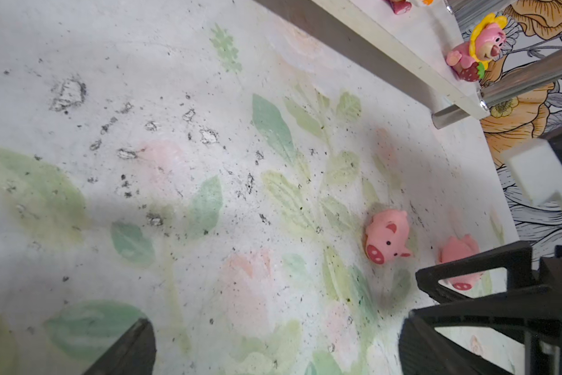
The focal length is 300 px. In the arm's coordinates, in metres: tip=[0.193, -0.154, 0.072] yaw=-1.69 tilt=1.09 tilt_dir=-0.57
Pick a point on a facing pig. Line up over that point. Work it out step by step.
Facing pig: pixel (387, 235)
Going straight down, the gripper lands at: (184, 337)
Offset right in the picture ≈ 0.156 m
Offset up in the picture ≈ 0.064 m
Picture right, in the arm's axes = (cos(yaw), sin(yaw)) = (cos(-1.69), sin(-1.69)) = (-0.119, -0.993)
Picture up, in the arm's axes = (-sin(yaw), cos(yaw)) = (0.993, -0.119)
Move = offset right × picture right + offset up × picture up = 0.156 × (-0.119, -0.993) + 0.064 × (0.993, -0.119) = (0.045, -0.163) m
Target = tip + move = (0.193, -0.154) + (0.045, -0.163) = (0.238, -0.317) m
Length of the move = √(0.045² + (-0.163)²) = 0.169 m
Already lined up (within 0.02 m)? 0.169 ≥ 0.02, so no
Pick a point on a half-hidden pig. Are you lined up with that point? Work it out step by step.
Half-hidden pig: pixel (455, 248)
Going straight down, the gripper lands at: (184, 337)
Offset right in the picture ≈ 0.289 m
Offset up in the picture ≈ 0.071 m
Picture right, in the arm's axes = (cos(yaw), sin(yaw)) = (cos(-1.69), sin(-1.69)) = (-0.119, -0.993)
Picture up, in the arm's axes = (-sin(yaw), cos(yaw)) = (0.993, -0.119)
Move = offset right × picture right + offset up × picture up = 0.289 × (-0.119, -0.993) + 0.071 × (0.993, -0.119) = (0.036, -0.295) m
Target = tip + move = (0.193, -0.154) + (0.036, -0.295) = (0.229, -0.449) m
Length of the move = √(0.036² + (-0.295)²) = 0.297 m
Lined up (within 0.02 m)? 0.297 ≥ 0.02, so no
